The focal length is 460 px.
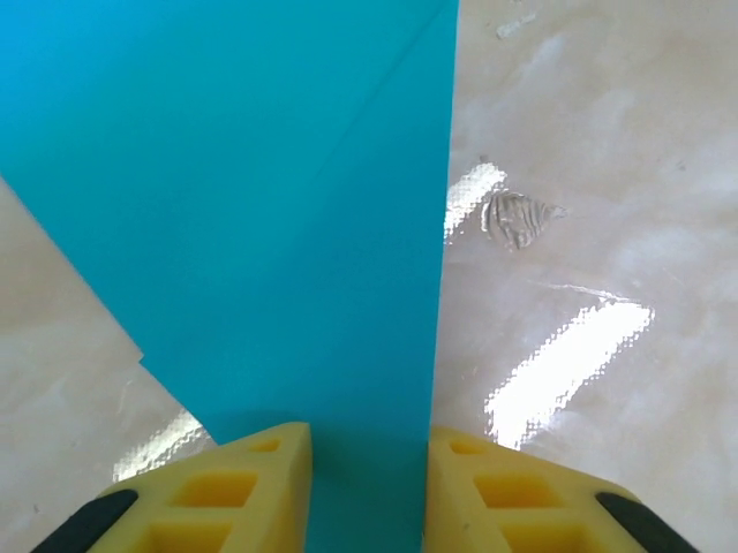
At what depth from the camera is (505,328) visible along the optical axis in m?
0.10

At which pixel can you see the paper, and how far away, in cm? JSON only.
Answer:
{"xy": [288, 207], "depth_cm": 10.6}

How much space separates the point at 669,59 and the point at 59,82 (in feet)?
0.48

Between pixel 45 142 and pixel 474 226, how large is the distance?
10.3cm

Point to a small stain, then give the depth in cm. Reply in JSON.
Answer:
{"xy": [519, 217], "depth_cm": 10.6}

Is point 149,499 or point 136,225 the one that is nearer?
point 149,499

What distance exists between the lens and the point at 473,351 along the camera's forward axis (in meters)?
0.10

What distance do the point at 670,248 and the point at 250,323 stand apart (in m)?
0.10

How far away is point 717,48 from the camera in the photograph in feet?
0.36

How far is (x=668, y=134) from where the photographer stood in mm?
107

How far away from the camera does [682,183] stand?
10.7cm

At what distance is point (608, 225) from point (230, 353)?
0.09 metres

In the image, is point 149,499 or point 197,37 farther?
point 197,37

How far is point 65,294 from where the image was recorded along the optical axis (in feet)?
0.34

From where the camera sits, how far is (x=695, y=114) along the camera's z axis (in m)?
0.11

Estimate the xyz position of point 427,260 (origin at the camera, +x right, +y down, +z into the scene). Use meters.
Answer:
(0.015, -0.004, 0.105)

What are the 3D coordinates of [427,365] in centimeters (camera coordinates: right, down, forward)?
(1.5, 1.9, 10.3)

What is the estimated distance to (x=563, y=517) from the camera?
0.189ft
